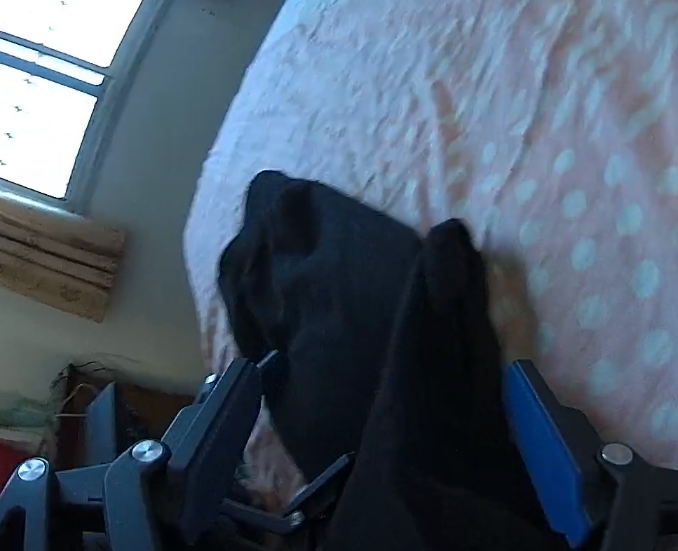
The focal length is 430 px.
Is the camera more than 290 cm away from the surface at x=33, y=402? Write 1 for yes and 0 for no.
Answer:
0
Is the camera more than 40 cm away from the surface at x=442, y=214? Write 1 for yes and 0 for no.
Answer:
0
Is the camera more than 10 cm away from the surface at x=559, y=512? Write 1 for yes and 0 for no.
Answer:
0
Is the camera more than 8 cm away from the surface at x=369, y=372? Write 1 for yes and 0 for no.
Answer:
1
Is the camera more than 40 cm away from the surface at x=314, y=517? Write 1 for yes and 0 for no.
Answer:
0
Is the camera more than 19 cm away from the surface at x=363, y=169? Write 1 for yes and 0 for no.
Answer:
1
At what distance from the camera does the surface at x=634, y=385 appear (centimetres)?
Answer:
roughly 9.1 cm
